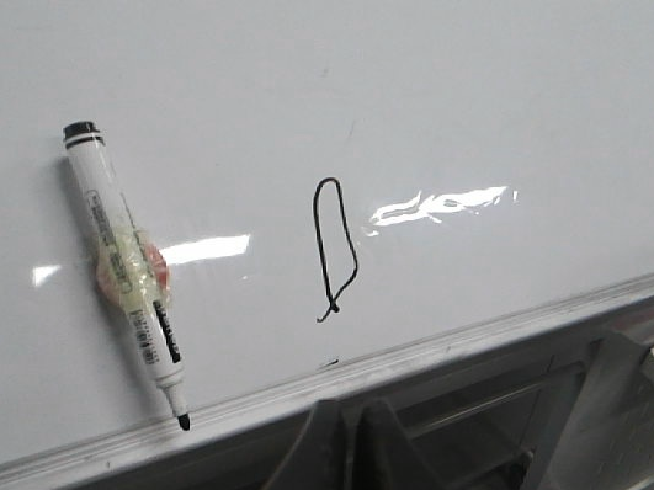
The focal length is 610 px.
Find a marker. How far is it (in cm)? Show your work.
Position in the image: (122, 253)
Opposite edges: (76, 123), (183, 429)
Span in the image = sqrt((183 - 76)**2 + (429 - 123)**2) = 324 px
Physical span ~ 13.7 cm
Depth = focal length * physical span / span in the image = 610 * 13.7 / 324 = 25.8 cm
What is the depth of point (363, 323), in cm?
34.5
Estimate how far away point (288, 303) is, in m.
0.321
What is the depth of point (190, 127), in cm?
29.6
